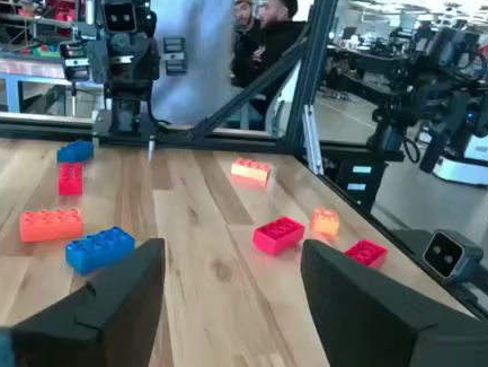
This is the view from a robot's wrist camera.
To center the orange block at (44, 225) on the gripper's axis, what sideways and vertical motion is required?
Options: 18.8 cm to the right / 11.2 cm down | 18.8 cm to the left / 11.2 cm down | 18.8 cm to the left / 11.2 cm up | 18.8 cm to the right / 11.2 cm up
18.8 cm to the left / 11.2 cm down
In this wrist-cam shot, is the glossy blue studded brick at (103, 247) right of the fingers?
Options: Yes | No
No
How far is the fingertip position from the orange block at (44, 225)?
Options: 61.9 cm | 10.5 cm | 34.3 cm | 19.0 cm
34.3 cm
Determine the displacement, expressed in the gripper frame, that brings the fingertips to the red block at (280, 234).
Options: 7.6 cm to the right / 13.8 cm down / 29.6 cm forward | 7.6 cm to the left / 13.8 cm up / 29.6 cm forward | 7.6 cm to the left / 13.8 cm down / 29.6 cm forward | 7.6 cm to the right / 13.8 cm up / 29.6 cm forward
7.6 cm to the right / 13.8 cm down / 29.6 cm forward
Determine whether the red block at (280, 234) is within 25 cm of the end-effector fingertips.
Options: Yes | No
No
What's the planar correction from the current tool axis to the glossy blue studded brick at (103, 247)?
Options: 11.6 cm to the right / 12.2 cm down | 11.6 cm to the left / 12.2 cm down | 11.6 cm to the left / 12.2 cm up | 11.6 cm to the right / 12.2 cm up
11.6 cm to the left / 12.2 cm down
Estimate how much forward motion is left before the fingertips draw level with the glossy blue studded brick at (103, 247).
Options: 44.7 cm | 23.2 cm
23.2 cm
